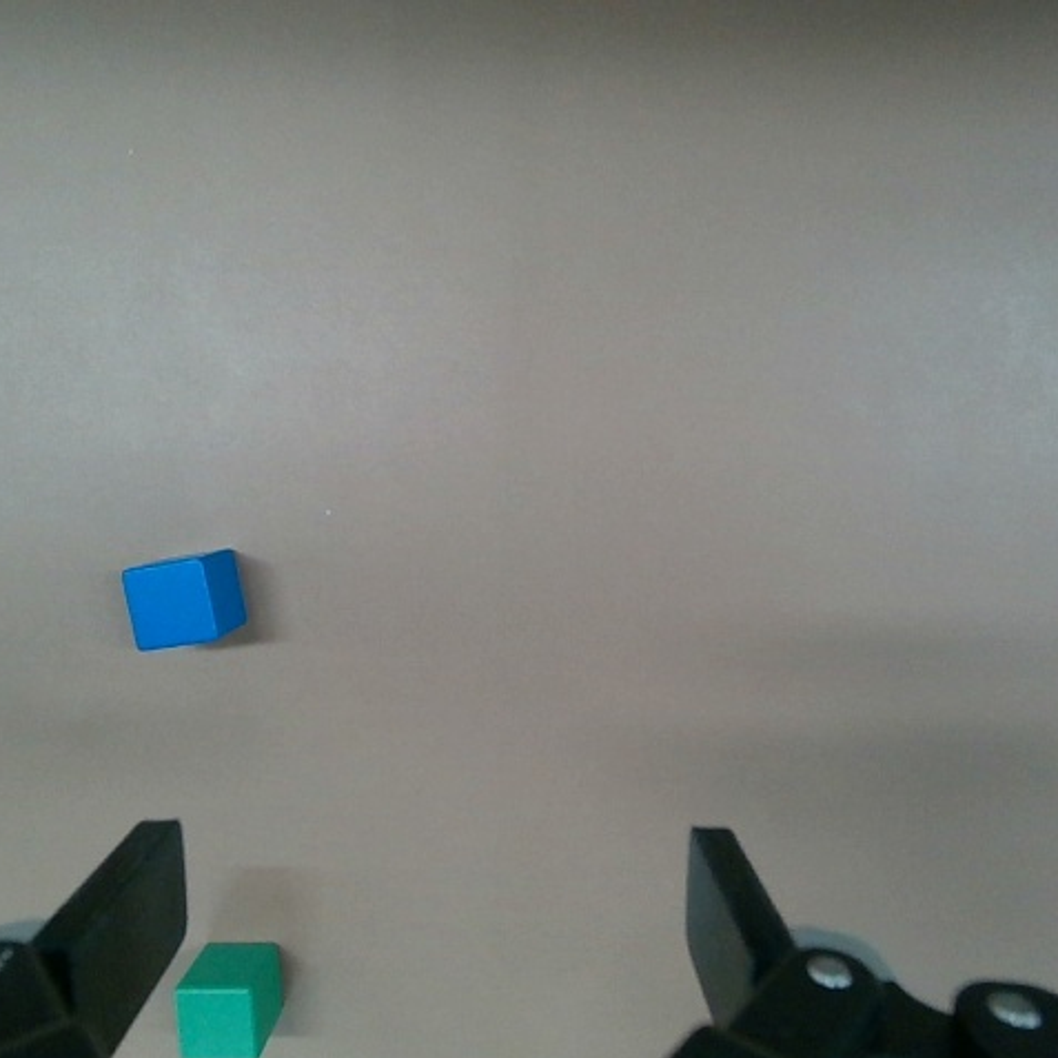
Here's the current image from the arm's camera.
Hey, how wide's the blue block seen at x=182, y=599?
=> 64 millimeters
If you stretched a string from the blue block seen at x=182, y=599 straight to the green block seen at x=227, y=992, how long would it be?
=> 244 millimeters
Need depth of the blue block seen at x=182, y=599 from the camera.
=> 491 millimeters
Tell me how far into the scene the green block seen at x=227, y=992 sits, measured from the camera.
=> 519 millimeters
